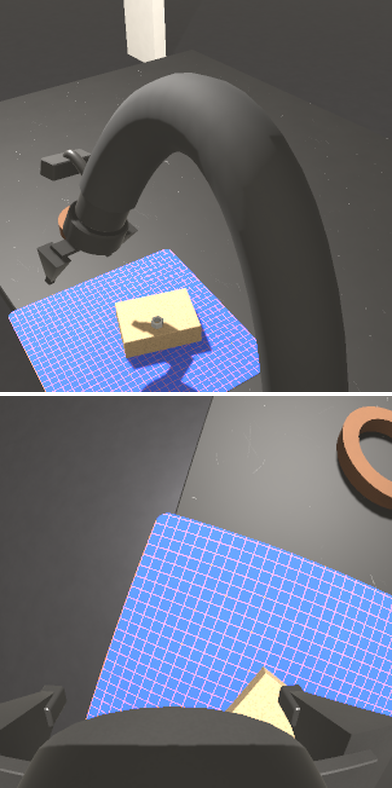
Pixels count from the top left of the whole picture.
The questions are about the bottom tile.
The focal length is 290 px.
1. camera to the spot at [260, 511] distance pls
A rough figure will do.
Close to 256 mm.
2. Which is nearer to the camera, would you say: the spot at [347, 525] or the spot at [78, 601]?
The spot at [347, 525] is in front.
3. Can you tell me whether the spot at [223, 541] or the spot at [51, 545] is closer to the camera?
Closer: the spot at [223, 541]
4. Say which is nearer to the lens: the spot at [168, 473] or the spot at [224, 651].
I'd say the spot at [224, 651].
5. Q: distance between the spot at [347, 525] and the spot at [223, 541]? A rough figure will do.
It's about 119 mm.
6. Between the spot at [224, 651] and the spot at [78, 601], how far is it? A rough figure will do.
roughly 859 mm
